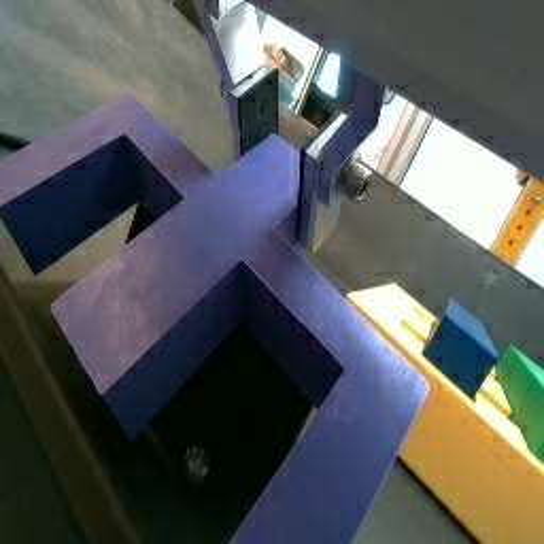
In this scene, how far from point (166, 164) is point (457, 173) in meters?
0.60

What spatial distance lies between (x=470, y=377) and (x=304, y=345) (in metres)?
0.14

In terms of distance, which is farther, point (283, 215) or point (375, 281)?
point (375, 281)

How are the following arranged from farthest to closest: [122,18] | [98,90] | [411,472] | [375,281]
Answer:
[375,281], [122,18], [98,90], [411,472]

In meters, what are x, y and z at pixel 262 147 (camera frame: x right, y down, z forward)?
(-0.002, -0.055, 0.196)

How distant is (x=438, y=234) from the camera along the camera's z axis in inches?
19.80

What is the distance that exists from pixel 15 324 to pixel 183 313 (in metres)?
0.06

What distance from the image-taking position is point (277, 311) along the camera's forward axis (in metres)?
0.15

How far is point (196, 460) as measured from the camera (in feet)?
0.41

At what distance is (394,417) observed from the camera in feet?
0.41

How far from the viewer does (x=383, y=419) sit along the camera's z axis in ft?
0.41

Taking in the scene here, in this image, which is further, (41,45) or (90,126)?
(41,45)

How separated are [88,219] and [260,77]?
120 millimetres

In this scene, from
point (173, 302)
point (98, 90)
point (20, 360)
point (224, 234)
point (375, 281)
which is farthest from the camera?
point (375, 281)

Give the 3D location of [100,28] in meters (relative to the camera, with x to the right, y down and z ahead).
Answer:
(-0.168, -0.186, 0.334)

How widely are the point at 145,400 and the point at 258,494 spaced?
0.06 metres

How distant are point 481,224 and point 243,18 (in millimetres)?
610

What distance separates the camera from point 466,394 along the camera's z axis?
22.2 centimetres

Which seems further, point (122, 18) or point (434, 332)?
point (122, 18)

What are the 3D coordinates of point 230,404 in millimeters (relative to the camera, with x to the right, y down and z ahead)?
(-16, 44, 147)

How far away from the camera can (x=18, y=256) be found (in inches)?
6.90

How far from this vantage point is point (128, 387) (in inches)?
5.11

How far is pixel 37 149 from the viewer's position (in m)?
0.18
